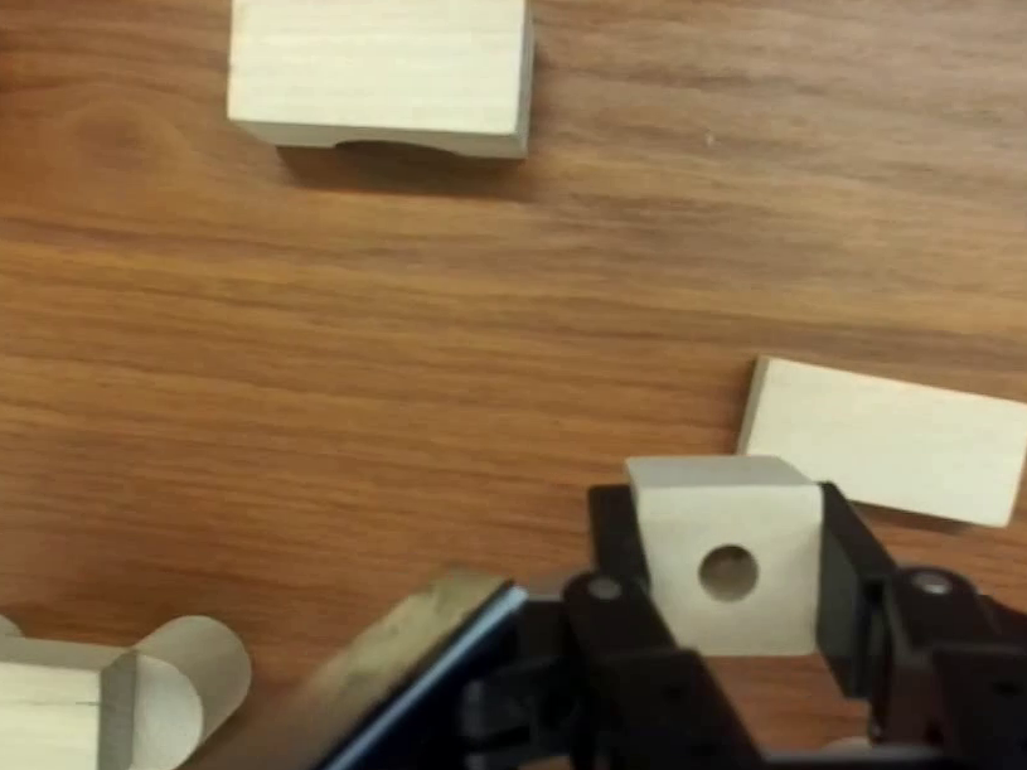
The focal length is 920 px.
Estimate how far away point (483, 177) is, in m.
0.224
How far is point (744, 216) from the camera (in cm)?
22.1
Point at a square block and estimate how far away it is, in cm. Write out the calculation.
Pixel: (359, 63)
Opposite edges: (229, 73), (531, 73)
Size in the image = 531 - 229 = 302 px
Actual size ≈ 6.5 cm
Depth = focal length · actual size / size in the image = 920 · 6.5 / 302 = 19.8 cm
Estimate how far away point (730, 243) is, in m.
0.222
